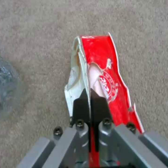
I'm trying to figure out if the red-and-white packet at (105, 77) or point (63, 102) is closer to the camera. Which? Format: JSON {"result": "red-and-white packet at (105, 77)"}
the depth at point (63, 37)? [centimetres] Format: JSON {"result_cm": 21.7}
Note to self: check how much farther point (32, 76) is from the camera than point (101, 145). [centimetres] Format: JSON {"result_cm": 10.0}
Along the viewing direction, how far away is point (111, 122)? [centimetres] Format: JSON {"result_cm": 9.0}
Taking depth into account, what's the distance between the red-and-white packet at (105, 77) and point (63, 102)? [centimetres] Format: JSON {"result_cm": 7.0}
Which is closer to the camera if you compare point (138, 78) and point (112, 124)? Format: JSON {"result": "point (112, 124)"}
